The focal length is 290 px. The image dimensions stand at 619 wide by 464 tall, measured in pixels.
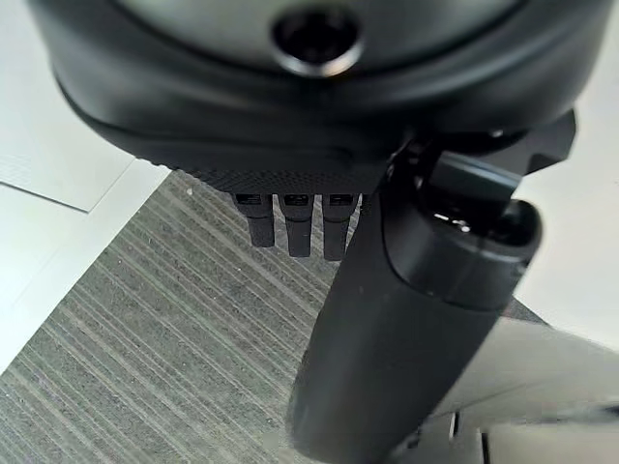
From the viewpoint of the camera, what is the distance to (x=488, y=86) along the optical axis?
4.4cm

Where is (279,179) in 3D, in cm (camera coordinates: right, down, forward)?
(-1.2, -1.8, 8.0)

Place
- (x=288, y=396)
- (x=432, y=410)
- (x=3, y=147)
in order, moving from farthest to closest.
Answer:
(x=288, y=396)
(x=3, y=147)
(x=432, y=410)

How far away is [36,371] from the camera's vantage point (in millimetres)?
557

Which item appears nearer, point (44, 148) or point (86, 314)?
point (44, 148)

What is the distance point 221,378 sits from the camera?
55.1 cm

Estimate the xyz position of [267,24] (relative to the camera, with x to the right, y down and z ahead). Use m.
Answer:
(-0.008, -0.032, 0.043)

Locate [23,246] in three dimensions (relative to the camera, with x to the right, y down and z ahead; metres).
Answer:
(-0.443, 0.002, 0.428)

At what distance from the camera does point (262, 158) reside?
61 mm

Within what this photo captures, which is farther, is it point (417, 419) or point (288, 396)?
point (288, 396)

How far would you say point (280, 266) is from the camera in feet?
1.873

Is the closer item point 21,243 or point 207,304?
point 21,243

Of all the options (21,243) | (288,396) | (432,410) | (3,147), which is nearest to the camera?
(432,410)

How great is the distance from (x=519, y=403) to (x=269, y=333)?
503mm

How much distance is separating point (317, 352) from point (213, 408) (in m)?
0.577

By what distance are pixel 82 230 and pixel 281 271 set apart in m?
0.347

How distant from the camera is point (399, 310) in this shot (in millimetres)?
61

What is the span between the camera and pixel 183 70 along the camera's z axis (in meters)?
0.046

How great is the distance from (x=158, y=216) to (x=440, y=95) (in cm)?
63.7

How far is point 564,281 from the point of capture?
1.261 ft

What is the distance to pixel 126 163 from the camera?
1.595ft

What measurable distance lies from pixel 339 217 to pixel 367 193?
0.053m

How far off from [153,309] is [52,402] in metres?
0.259
